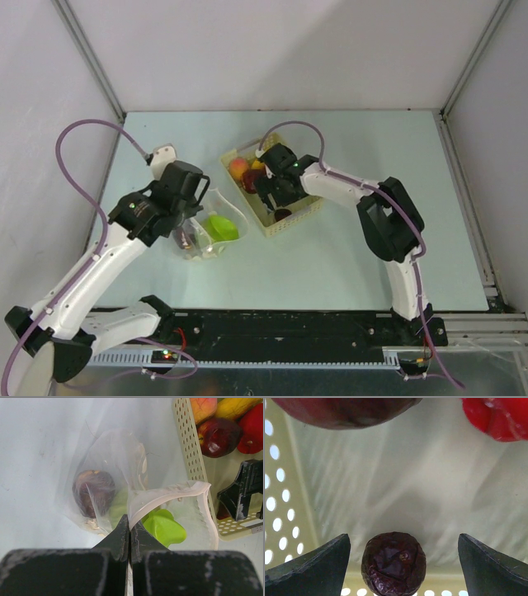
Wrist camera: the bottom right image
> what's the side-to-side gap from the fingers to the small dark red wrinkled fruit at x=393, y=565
0.7 centimetres to the left.
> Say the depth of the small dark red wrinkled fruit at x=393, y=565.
Around 14.4 centimetres.
